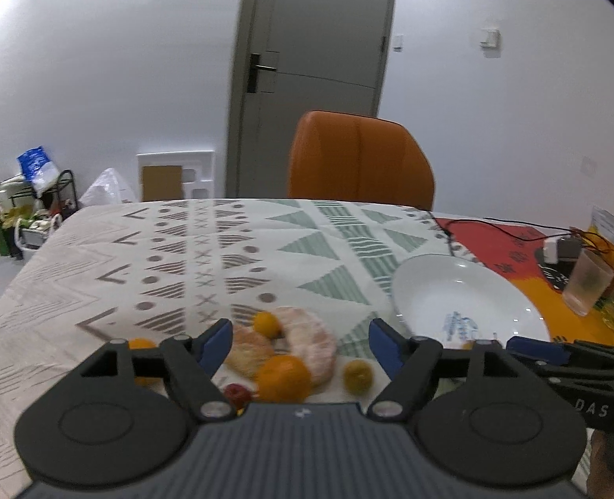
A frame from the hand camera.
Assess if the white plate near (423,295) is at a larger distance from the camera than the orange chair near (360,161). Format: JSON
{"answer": false}
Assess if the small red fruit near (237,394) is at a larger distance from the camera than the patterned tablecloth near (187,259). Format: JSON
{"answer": false}
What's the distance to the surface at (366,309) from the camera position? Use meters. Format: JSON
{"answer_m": 0.305}
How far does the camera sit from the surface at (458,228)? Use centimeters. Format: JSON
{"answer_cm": 56.9}
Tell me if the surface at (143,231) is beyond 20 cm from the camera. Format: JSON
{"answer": true}
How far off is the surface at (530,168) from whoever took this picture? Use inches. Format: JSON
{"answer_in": 28.8}
